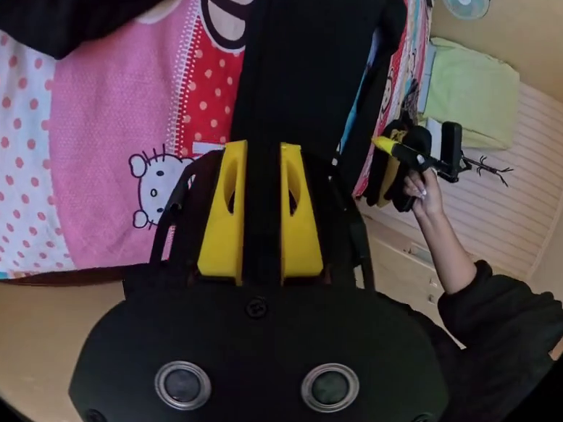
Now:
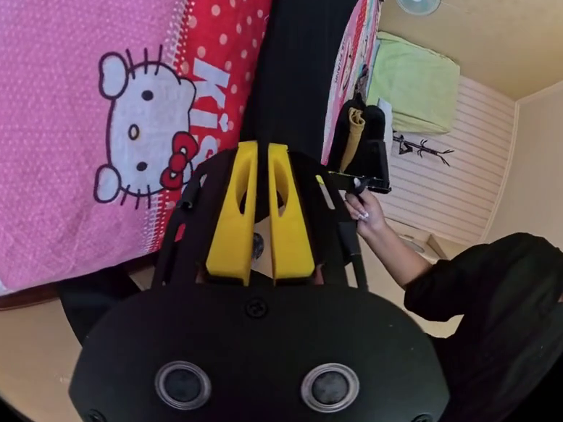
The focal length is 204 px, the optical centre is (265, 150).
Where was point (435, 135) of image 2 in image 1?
[494, 151]
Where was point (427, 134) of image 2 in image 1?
[487, 150]
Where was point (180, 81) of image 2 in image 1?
[182, 160]
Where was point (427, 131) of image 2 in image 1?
[487, 146]
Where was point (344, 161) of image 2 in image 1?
[384, 185]
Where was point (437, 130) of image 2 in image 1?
[496, 146]
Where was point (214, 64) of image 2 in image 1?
[209, 142]
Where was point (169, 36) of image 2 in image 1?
[168, 137]
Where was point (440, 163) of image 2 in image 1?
[499, 182]
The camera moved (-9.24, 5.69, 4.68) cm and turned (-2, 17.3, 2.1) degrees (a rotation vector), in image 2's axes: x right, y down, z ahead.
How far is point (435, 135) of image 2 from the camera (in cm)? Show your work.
In image 1: (494, 151)
Lens distortion: too large to triangulate
Depth ≈ 216.8 cm
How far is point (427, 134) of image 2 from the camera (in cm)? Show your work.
In image 1: (487, 150)
Lens distortion: too large to triangulate
Depth ≈ 220.3 cm
